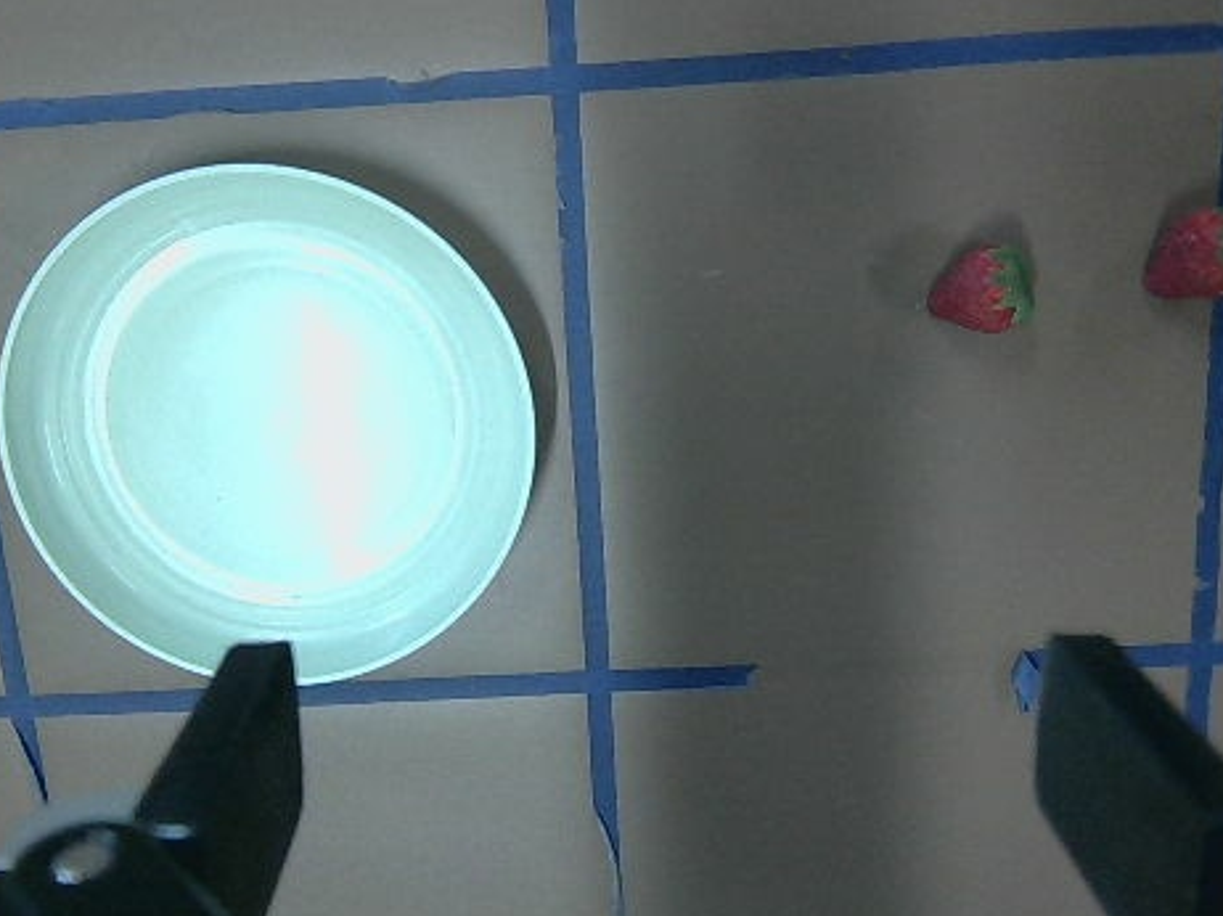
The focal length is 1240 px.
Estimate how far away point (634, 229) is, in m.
0.452
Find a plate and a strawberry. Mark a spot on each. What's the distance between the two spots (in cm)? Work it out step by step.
Plate: at (266, 401), depth ≈ 46.6 cm
Strawberry: at (983, 295), depth ≈ 42.7 cm
Offset across the image ≈ 25.9 cm
Depth offset = 46.6 - 42.7 = 3.9 cm
Straight-line distance = √(offset across the image² + depth offset²) = √(25.9² + 3.9²) = 26.2 cm
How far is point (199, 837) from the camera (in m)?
0.109
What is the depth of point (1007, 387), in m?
0.463
